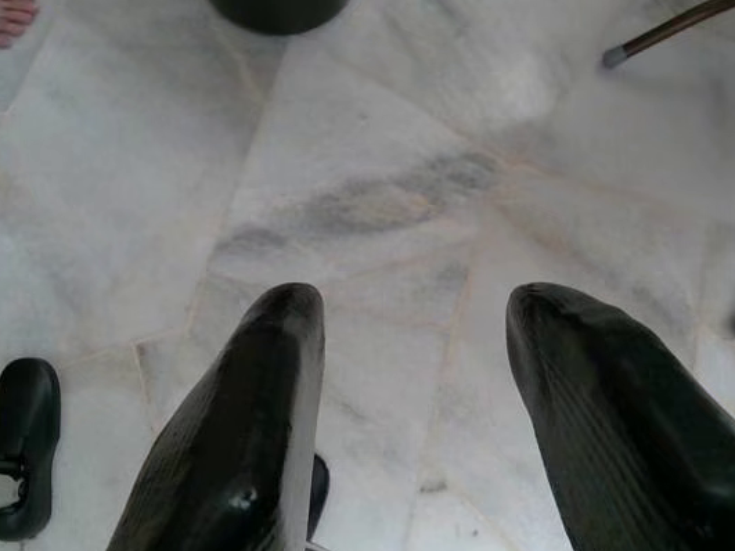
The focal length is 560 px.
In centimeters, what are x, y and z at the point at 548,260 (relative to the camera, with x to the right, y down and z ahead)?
(23.7, -1.9, 75.2)

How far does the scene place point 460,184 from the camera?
29.89 inches

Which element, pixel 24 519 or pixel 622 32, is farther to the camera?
pixel 622 32

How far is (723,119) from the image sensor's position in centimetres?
87.1

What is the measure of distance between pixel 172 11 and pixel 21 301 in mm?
449

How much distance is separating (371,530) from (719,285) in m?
0.557

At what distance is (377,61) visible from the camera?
0.788 meters

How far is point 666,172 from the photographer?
0.821 metres

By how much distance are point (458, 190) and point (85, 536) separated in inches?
24.27

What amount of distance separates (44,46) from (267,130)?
1.112 feet

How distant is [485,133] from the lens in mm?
782

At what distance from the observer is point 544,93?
0.814 meters

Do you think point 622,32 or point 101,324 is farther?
point 622,32

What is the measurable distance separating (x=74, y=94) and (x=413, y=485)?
673 mm

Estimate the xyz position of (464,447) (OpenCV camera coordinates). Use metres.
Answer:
(0.115, 0.206, 0.687)

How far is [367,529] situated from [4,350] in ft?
1.579

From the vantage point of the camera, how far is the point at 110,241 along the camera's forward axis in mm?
699

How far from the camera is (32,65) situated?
74.7 cm

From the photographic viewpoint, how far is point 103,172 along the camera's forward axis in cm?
71.9

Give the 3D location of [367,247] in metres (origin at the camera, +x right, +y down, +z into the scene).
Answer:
(-0.001, -0.037, 0.727)
